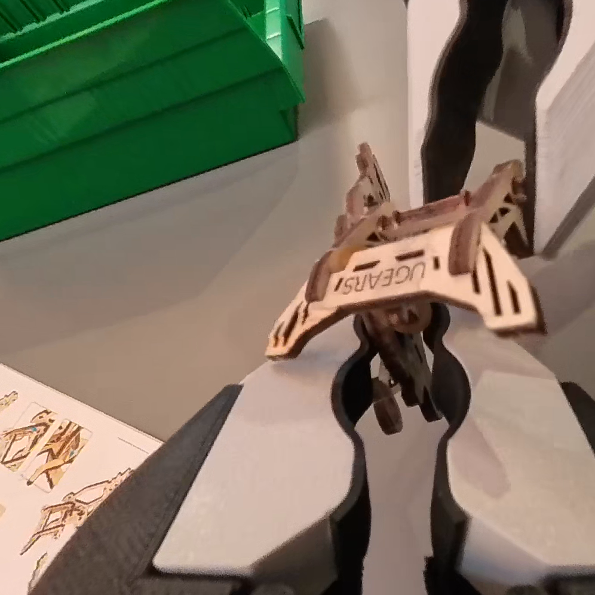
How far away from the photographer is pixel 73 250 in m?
0.374

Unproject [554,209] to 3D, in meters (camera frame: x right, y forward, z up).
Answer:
(0.048, 0.081, 0.016)

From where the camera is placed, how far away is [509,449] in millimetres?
72

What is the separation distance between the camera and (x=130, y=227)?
1.184ft

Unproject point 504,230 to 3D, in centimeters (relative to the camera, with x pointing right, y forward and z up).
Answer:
(3.8, 8.2, 1.2)

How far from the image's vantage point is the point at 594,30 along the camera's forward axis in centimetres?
7.6

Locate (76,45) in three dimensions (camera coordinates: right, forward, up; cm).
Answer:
(-10.1, 28.4, 12.3)

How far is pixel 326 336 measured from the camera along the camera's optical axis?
4.30 inches

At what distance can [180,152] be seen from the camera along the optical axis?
34.5 cm

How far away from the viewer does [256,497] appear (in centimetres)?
7.2

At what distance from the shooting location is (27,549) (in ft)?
0.806

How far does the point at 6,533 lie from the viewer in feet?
0.841
